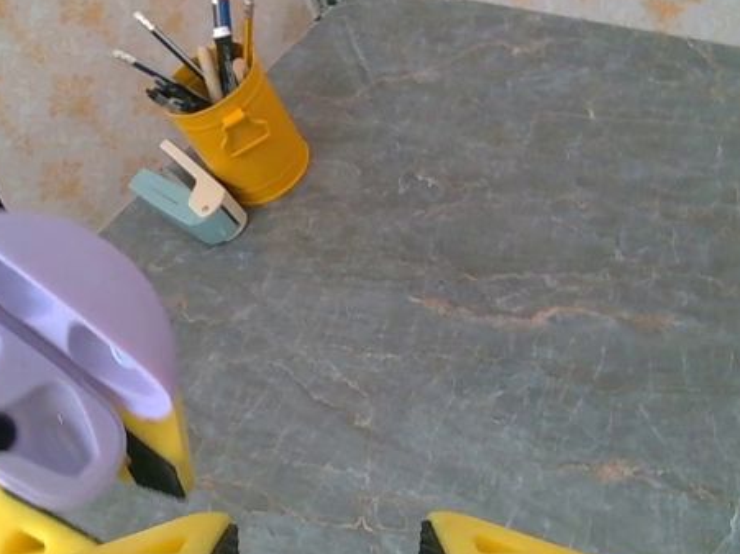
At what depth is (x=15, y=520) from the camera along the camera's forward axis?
0.332ft

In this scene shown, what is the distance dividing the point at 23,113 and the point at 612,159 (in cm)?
56.4

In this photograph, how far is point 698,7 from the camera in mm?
522

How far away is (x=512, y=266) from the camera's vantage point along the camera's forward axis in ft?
1.549

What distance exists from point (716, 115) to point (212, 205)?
404mm

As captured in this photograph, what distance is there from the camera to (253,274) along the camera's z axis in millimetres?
556

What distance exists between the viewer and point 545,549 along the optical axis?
0.254ft

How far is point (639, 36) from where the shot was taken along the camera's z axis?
0.566m

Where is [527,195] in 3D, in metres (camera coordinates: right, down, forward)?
(0.120, -0.062, 0.505)

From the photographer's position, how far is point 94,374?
0.108m

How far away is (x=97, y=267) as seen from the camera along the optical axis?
104 millimetres

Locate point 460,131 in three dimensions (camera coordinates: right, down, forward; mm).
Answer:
(78, -126, 572)

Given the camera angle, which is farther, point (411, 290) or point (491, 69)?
point (491, 69)

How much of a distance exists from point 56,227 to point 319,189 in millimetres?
493

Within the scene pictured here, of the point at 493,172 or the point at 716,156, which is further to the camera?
the point at 493,172

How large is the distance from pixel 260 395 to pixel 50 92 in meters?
0.416

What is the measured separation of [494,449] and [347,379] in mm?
118

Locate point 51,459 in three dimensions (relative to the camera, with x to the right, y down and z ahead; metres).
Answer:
(-0.054, 0.031, 0.103)

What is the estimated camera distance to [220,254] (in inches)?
23.06

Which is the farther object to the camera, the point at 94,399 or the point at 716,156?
the point at 716,156

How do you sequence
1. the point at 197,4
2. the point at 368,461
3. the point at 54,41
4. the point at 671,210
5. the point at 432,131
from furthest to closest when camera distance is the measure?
the point at 197,4
the point at 54,41
the point at 432,131
the point at 671,210
the point at 368,461

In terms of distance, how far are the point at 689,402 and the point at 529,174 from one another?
0.708ft

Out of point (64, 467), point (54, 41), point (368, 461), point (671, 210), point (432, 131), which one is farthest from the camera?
point (54, 41)
